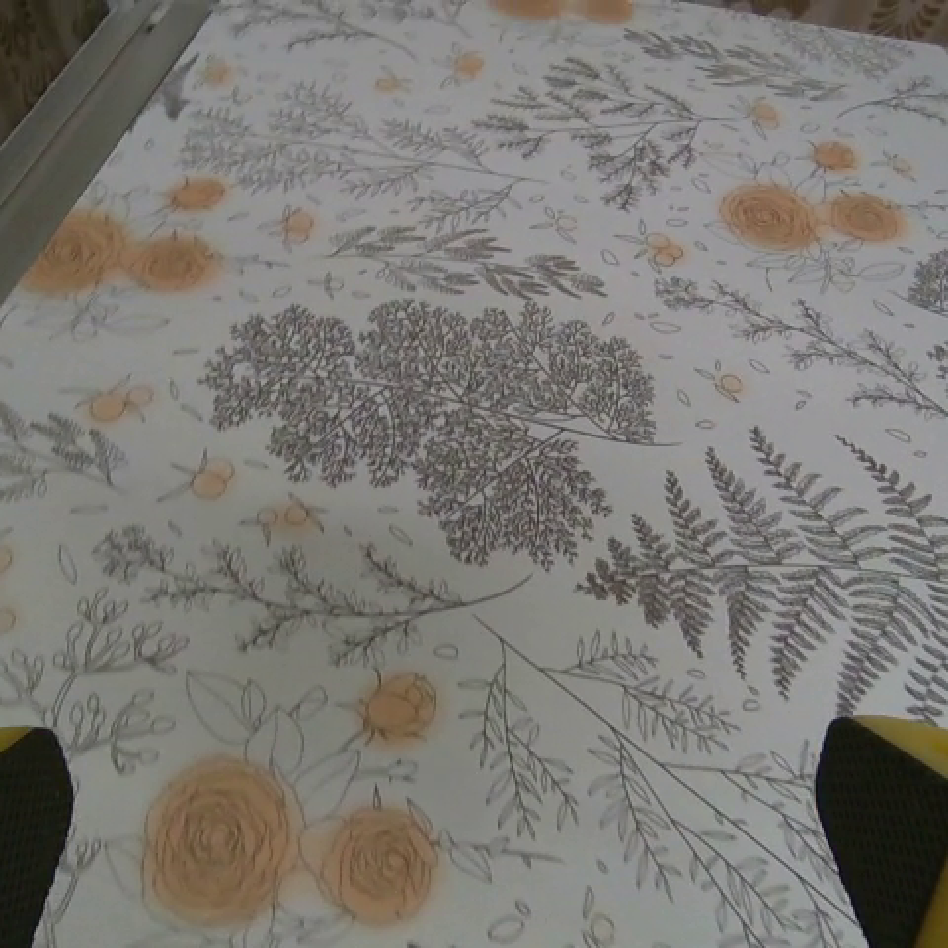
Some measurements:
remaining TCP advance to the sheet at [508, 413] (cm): 17.7
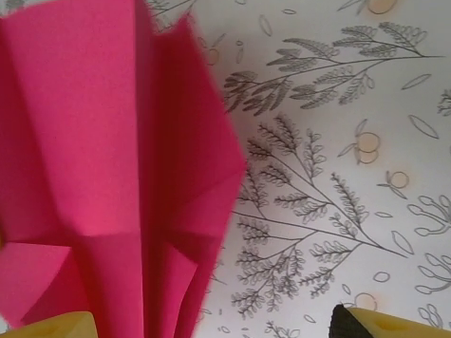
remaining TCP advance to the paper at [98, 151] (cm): 6.3
